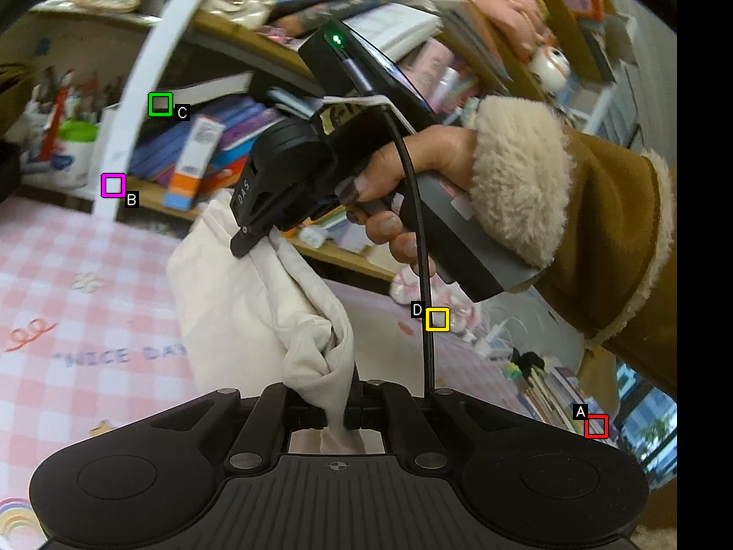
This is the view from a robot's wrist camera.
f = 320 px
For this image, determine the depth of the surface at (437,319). 65.4 cm
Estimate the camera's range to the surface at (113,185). 35.1 cm
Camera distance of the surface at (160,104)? 34.3 cm
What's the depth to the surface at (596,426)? 46.3 cm
